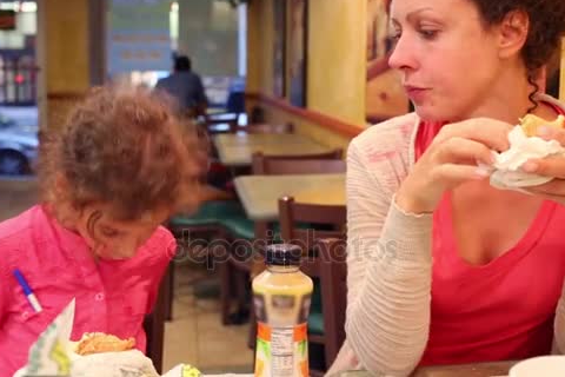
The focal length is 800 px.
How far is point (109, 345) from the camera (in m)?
1.03
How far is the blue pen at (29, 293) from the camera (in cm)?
144.0
